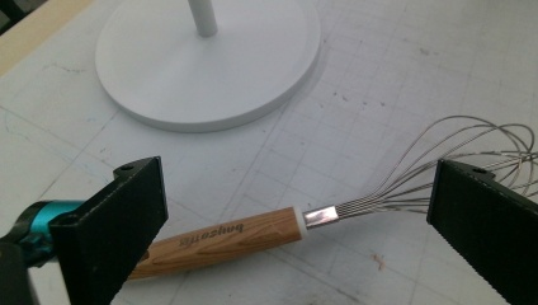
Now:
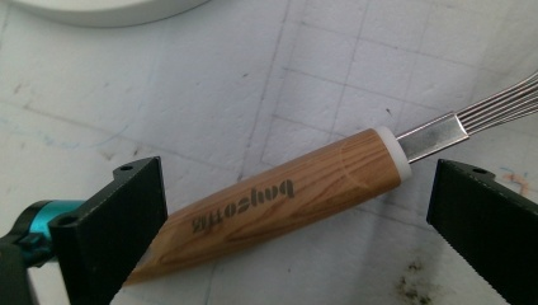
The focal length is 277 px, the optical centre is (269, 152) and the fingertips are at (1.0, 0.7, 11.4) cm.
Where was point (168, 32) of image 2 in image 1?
[198, 140]
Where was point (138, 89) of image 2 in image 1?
[171, 165]
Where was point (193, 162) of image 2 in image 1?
[190, 212]
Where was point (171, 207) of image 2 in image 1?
[167, 236]
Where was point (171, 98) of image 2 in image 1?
[189, 173]
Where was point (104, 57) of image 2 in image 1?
[158, 144]
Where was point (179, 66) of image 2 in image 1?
[198, 158]
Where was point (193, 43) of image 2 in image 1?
[210, 148]
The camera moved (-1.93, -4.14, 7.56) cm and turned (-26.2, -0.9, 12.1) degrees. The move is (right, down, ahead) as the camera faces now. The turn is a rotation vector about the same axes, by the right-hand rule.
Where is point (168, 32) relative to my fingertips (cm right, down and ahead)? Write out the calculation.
Same point in image 1: (198, 140)
Lens distortion: small, but there's too little parallax to triangulate reliably
Estimated depth ≈ 12.0 cm
Right of the camera = (x - centre x) × depth / focal length = (168 - 269) × 12.0 / 277 = -4.4 cm
Down from the camera = (y - centre y) × depth / focal length = (32 - 152) × 12.0 / 277 = -5.2 cm
From the fingertips = (right, down, depth) - fingertips = (-4.4, -5.2, 12.0) - (1.0, 0.7, 11.4) = (-5.4, -5.9, 0.6) cm
Between the fingers? no
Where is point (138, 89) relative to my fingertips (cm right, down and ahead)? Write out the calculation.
Same point in image 1: (171, 165)
Lens distortion: small
Without the rotation = (171, 165) rotated by (26.2, 0.9, -12.1) degrees = (160, 55)
Shift in y = 55 - 89 = -34 px
Pixels from centre = 55 - 152 = -97 px
Depth = (focal length × move down - pixels from centre × move ahead) / shift = (277 × (-4.14) - (-97) × 7.56) / (-34) = (-1146.78 - (-733.32)) / (-34) = -413.46 / (-34) = 12.2 cm
Right of the camera = (x - centre x) × depth / focal length = (138 - 269) × 12.2 / 277 = -5.8 cm
Down from the camera = (y - centre y) × depth / focal length = (89 - 152) × 12.2 / 277 = -2.8 cm
From the fingertips = (right, down, depth) - fingertips = (-5.8, -2.8, 12.2) - (1.0, 0.7, 11.4) = (-6.8, -3.5, 0.8) cm
Between the fingers? no
